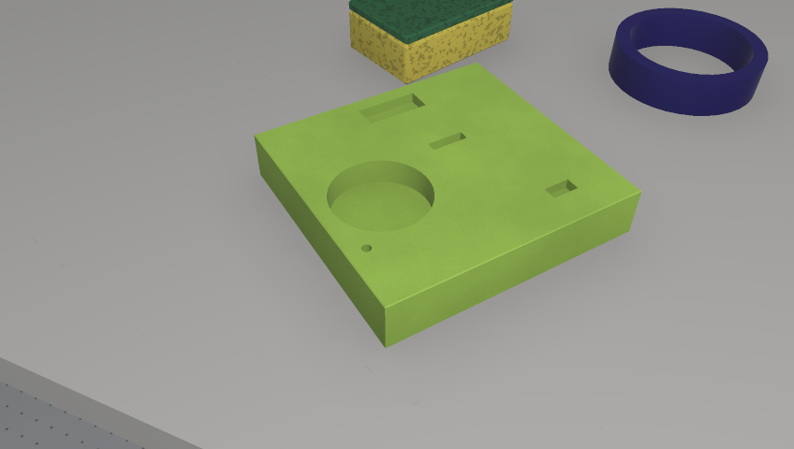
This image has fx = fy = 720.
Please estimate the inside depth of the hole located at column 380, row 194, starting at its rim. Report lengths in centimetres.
1.4 cm.
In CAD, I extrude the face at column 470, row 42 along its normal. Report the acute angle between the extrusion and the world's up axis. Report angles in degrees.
90 degrees.
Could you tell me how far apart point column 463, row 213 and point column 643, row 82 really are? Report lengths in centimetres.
18.3 cm.
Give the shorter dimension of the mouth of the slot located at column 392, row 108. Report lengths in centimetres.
1.4 cm.
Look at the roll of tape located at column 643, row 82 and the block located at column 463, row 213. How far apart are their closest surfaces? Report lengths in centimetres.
8.9 cm.
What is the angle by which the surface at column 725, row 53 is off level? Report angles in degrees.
90 degrees.
